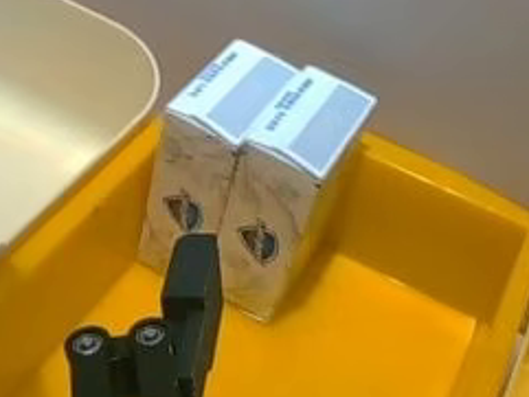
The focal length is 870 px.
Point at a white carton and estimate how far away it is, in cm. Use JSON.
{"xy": [297, 145], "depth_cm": 34.6}
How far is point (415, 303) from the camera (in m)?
0.43
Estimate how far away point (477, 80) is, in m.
0.38
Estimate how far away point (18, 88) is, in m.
0.48
